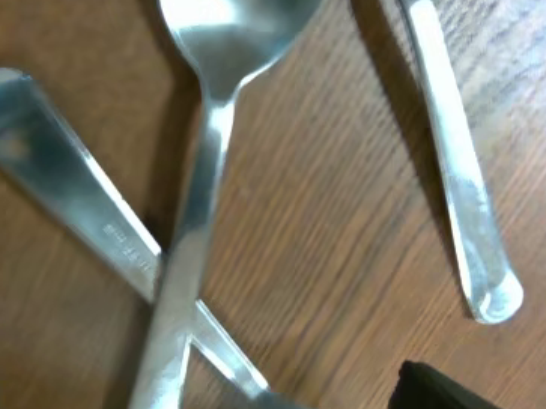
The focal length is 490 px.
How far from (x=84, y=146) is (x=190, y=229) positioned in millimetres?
36

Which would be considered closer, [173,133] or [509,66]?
[173,133]

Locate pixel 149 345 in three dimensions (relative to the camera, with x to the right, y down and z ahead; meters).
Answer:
(-0.037, 0.042, 0.141)

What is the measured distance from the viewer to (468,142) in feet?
0.501

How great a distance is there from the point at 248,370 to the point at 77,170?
0.273 feet

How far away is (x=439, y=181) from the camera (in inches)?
6.20

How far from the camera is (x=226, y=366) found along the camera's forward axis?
15.1 cm

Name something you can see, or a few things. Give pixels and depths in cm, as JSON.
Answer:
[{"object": "spoon", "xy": [214, 57], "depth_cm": 11.6}, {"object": "fork", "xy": [78, 214], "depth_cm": 12.1}]

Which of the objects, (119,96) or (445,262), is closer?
(119,96)

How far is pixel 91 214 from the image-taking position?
122mm

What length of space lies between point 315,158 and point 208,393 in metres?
0.082

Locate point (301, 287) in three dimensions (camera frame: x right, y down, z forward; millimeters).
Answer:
(8, 26, 153)

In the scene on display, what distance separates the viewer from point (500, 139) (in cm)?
16.0

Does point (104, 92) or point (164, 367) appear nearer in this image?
point (104, 92)

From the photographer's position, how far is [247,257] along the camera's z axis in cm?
14.3

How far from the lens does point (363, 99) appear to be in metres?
0.139

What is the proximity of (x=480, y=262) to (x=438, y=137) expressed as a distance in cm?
4.9

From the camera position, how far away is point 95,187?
0.120 m
